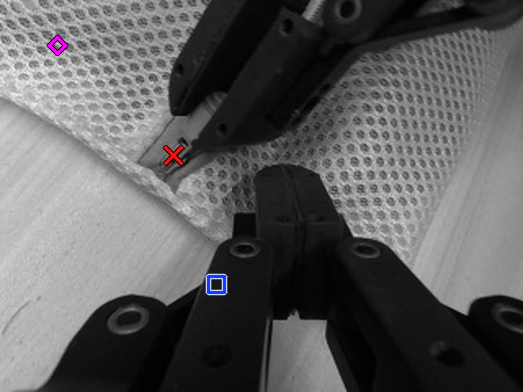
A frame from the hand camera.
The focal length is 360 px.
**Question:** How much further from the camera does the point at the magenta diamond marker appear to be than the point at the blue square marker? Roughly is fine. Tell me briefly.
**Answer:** Approximately 7 cm.

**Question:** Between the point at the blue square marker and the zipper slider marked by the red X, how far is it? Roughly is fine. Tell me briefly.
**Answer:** 7 cm

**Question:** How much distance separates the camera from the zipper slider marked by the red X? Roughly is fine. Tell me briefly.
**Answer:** The camera is 11 cm from the zipper slider marked by the red X.

